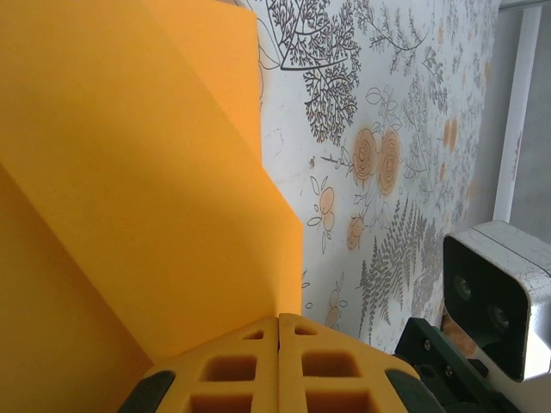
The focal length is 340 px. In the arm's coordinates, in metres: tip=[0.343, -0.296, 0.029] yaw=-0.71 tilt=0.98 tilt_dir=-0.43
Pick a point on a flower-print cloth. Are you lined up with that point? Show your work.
Flower-print cloth: pixel (374, 83)
Spot straight below the gripper: (230, 314)
Gap right in the picture ~ 0.107 m
Gap up in the picture ~ 0.078 m
Picture right, in the arm's axes = (cos(yaw), sin(yaw)) = (cos(-0.71), sin(-0.71)) = (0.758, -0.652)
Picture up, in the arm's axes = (-sin(yaw), cos(yaw)) = (0.652, 0.758)
Move = gap right * picture right + gap up * picture up = 0.107 * (0.758, -0.652) + 0.078 * (0.652, 0.758) = (0.132, -0.011) m
Target = tip + move = (0.343, -0.296) + (0.132, -0.011) = (0.475, -0.307) m
Distance to move = sqrt(0.132**2 + (-0.011)**2) = 0.132 m
Lined up (within 0.02 m)? 0.132 >= 0.02, so no
